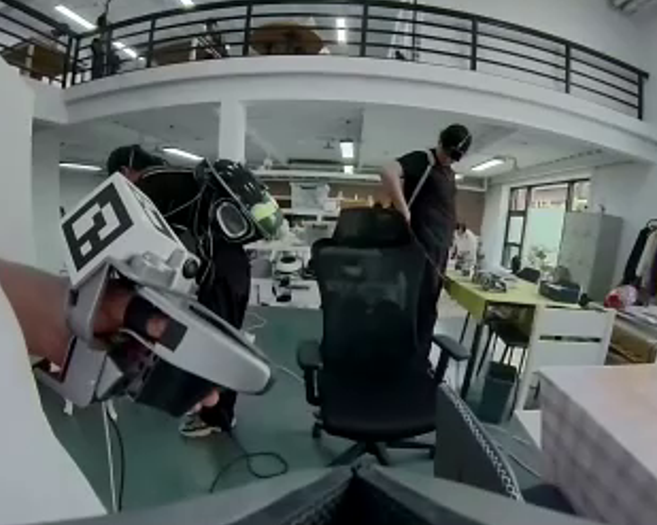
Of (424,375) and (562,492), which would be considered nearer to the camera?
(562,492)

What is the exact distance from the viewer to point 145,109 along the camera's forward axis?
3.69 m

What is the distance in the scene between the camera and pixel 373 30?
11.495ft

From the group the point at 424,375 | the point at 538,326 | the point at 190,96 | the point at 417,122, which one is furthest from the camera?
the point at 417,122

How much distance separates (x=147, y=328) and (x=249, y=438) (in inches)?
62.38

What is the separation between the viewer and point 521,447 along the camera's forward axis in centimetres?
133.9

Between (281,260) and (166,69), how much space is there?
2.75 m

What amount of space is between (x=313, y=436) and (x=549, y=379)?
4.030 feet

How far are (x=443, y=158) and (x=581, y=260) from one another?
374.0 cm

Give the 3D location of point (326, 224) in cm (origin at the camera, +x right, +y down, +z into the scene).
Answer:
(-2.8, -45.3, 382.7)

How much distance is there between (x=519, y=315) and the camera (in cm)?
213.2

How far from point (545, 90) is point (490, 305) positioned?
10.583 ft

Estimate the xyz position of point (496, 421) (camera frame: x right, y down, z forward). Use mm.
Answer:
(983, 920, 1574)

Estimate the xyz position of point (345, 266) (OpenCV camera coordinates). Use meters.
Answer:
(0.073, 0.017, 1.395)

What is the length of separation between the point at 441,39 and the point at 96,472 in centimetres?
494.9

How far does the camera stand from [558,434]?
58.6cm

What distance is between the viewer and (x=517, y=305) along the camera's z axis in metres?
1.55

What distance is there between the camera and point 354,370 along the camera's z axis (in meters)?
1.36

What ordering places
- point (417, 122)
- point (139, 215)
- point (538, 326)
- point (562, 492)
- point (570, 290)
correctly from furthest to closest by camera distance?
point (417, 122) > point (570, 290) > point (538, 326) > point (562, 492) > point (139, 215)

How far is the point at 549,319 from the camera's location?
998 millimetres

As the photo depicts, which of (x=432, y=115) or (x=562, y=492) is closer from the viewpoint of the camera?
(x=562, y=492)

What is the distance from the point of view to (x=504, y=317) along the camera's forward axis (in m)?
2.23

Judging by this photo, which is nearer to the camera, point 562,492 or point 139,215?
point 139,215
